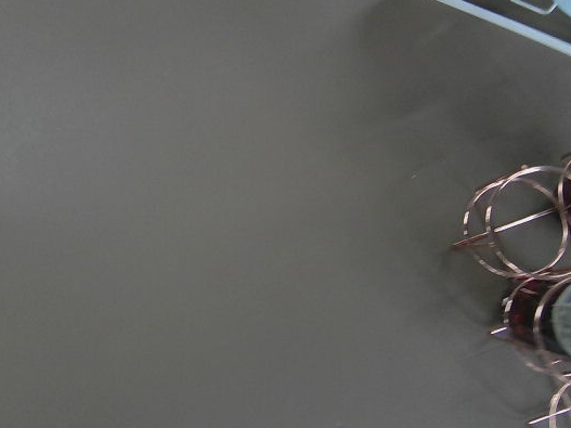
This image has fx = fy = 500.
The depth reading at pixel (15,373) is 50cm.
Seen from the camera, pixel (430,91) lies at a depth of 56cm.
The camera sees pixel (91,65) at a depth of 54cm.
